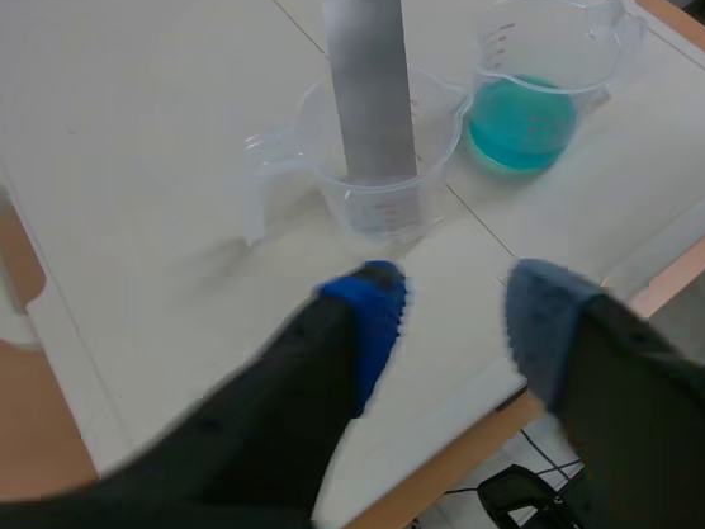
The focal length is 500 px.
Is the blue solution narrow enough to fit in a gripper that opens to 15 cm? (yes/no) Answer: Yes.
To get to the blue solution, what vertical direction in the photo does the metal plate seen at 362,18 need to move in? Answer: Down.
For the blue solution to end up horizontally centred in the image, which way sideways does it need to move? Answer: Left.
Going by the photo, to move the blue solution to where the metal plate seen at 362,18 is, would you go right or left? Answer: Left.
